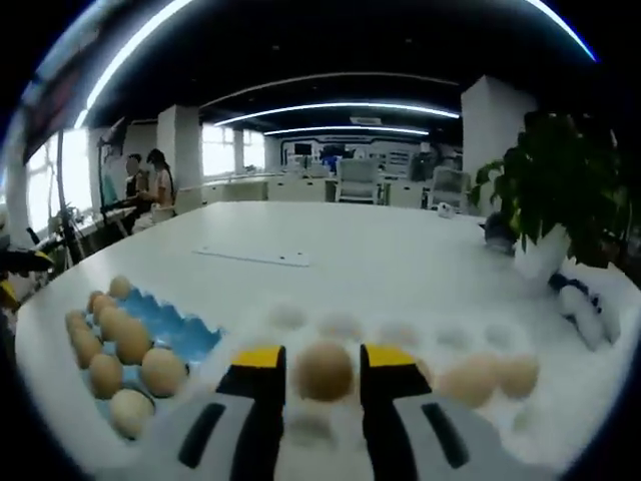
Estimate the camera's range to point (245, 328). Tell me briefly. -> It's about 0.6 feet away.
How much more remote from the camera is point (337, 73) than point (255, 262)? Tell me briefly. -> Approximately 7.6 feet.
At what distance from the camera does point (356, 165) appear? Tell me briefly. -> About 7.3 feet from the camera.
